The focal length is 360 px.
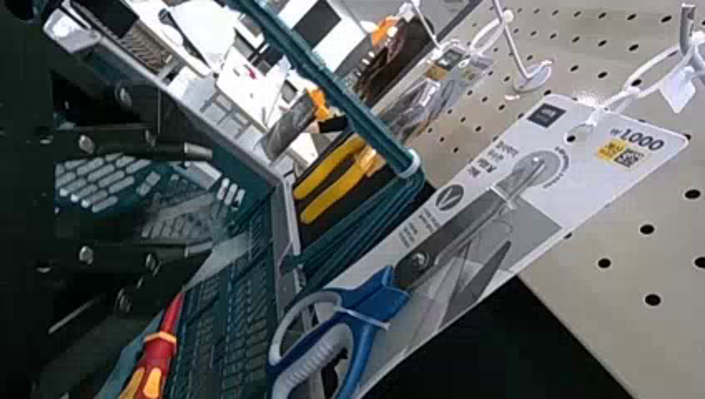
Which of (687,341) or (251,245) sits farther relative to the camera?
(251,245)

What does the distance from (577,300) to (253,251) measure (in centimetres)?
25.4

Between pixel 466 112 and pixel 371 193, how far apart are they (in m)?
0.161

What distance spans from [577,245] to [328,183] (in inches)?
8.34

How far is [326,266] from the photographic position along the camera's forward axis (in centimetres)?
24.4

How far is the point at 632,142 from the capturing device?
0.475ft

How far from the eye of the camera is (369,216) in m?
0.241

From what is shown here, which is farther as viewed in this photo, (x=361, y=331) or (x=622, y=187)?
(x=361, y=331)

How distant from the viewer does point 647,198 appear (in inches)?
8.48

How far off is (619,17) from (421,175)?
0.835 feet

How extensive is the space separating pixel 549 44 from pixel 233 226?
369 millimetres

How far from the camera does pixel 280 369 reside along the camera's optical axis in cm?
20.9

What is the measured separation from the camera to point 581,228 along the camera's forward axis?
0.233 metres

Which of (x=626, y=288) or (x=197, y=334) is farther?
(x=197, y=334)

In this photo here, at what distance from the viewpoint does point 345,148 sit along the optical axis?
34.5 cm

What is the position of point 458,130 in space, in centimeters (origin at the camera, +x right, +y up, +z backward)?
(10.4, 7.1, -37.8)

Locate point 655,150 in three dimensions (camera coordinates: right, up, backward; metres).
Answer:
(0.113, 0.018, -0.136)

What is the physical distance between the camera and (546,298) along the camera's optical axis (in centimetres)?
22.4

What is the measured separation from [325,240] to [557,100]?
0.166 metres

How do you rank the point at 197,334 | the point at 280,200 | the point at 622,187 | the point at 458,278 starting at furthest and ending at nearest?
the point at 280,200, the point at 197,334, the point at 458,278, the point at 622,187

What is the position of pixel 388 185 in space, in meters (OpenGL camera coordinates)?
(0.020, 0.008, -0.237)

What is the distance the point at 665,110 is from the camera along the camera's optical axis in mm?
238

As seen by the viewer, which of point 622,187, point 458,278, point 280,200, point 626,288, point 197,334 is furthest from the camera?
point 280,200
